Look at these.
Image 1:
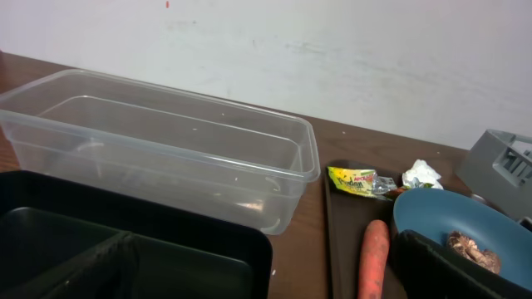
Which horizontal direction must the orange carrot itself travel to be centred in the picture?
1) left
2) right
1) left
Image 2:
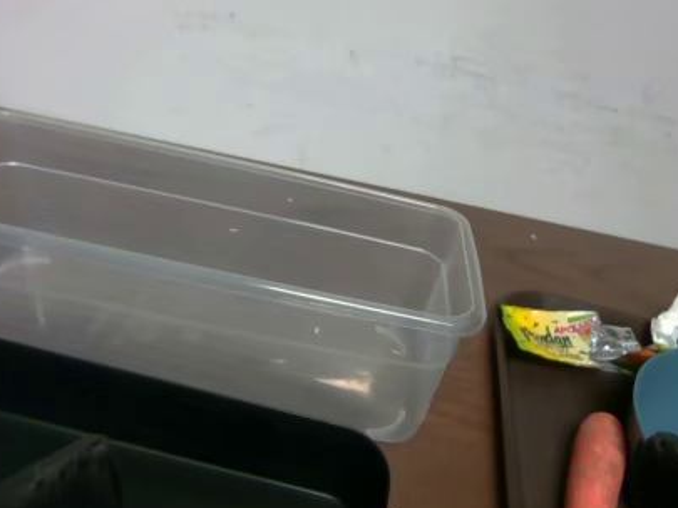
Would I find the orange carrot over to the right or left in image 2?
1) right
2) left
1) right
